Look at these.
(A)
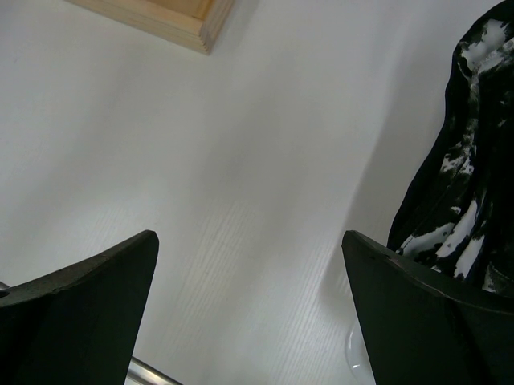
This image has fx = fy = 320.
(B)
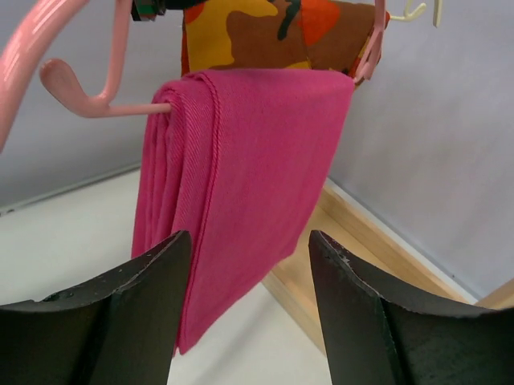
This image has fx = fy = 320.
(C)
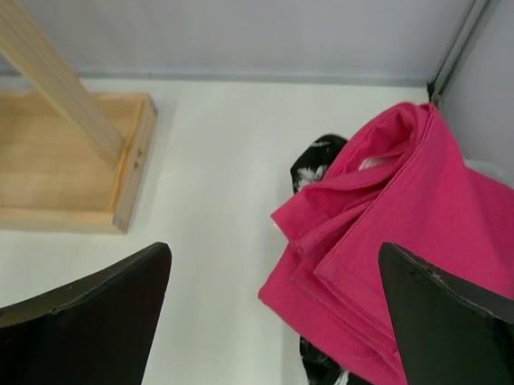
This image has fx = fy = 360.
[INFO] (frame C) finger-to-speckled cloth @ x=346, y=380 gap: 25.4 centimetres
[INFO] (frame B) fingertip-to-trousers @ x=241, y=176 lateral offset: Left 0.7 centimetres
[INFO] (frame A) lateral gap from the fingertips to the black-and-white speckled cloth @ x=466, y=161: Right 16.6 centimetres
